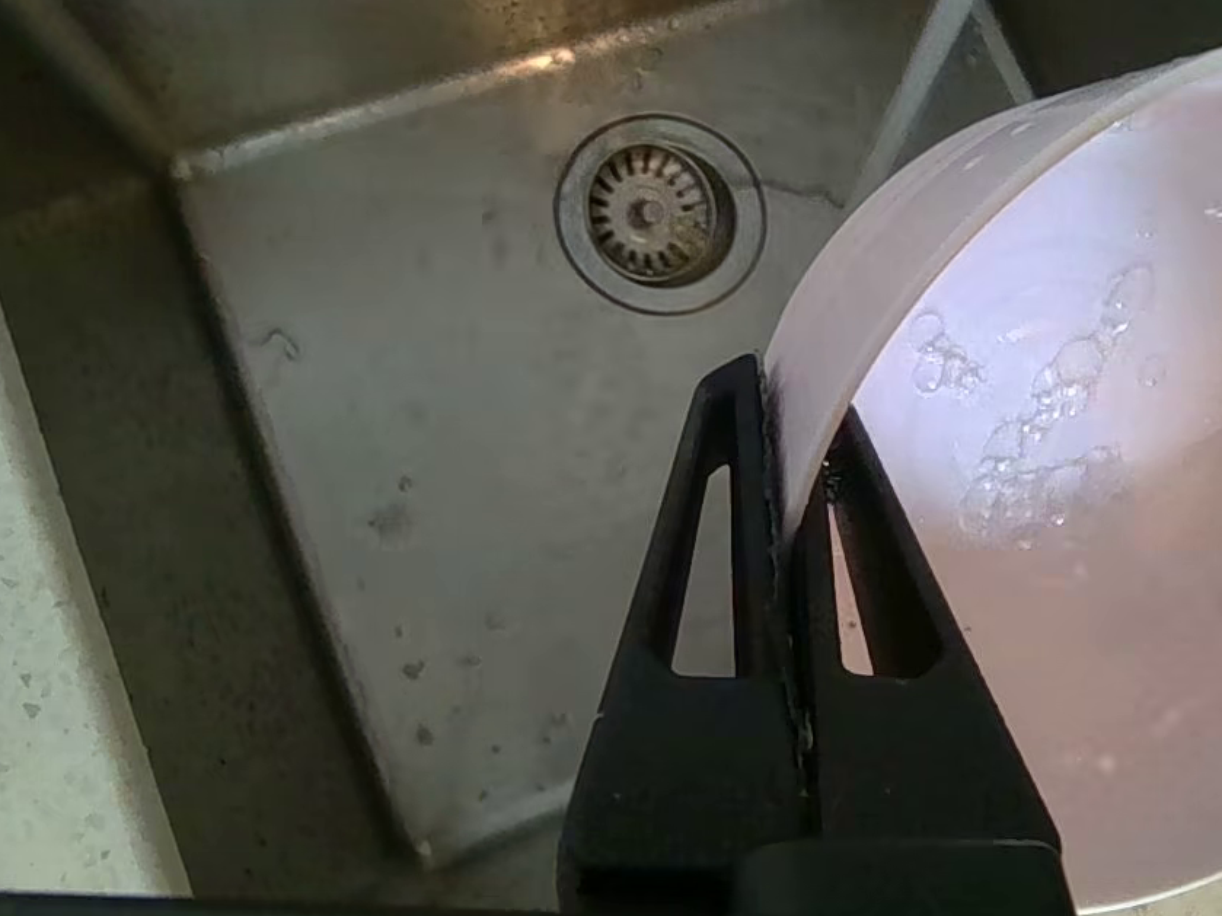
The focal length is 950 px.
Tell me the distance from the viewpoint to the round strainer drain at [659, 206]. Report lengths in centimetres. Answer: 52.8 cm
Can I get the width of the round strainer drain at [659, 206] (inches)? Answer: 4.6 in
